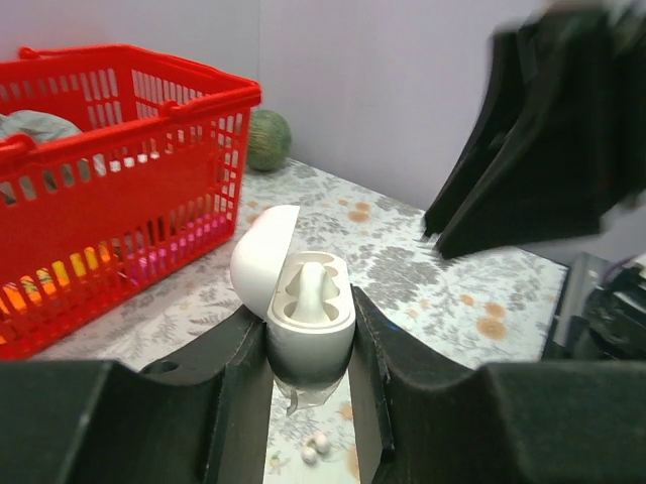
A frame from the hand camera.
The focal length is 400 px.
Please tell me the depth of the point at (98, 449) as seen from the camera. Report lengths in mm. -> 32 mm
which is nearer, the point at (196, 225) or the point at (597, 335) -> The point at (597, 335)
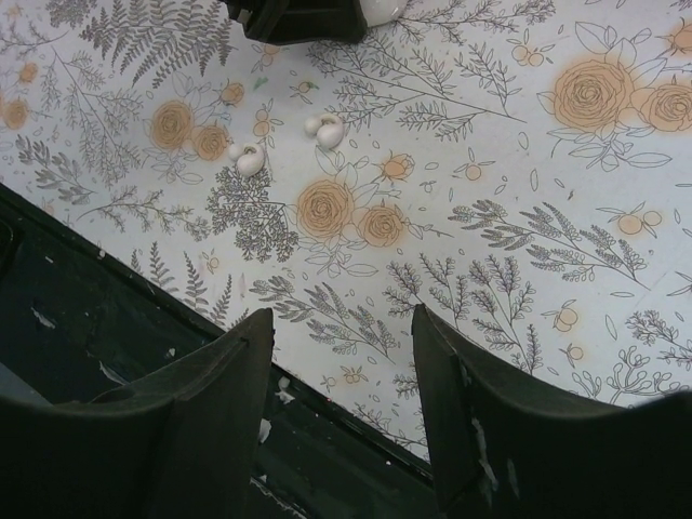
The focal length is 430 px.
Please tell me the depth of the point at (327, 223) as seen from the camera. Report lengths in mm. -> 283 mm
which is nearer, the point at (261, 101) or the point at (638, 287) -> The point at (638, 287)
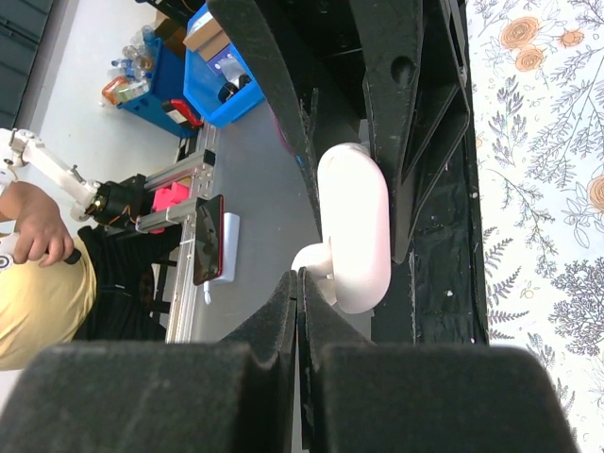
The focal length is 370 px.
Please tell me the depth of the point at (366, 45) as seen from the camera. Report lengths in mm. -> 123 mm
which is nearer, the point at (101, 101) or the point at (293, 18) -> The point at (293, 18)
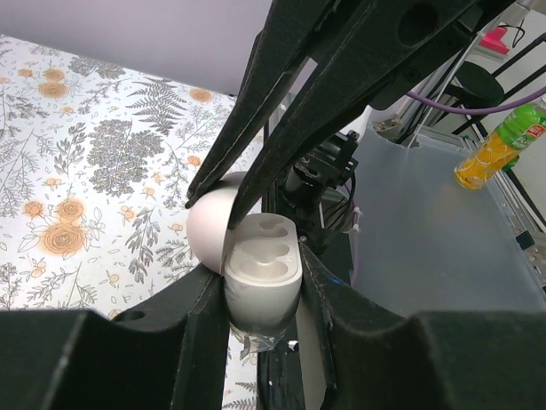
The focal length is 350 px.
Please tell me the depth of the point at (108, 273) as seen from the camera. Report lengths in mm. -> 383 mm
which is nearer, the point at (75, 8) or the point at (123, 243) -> The point at (123, 243)
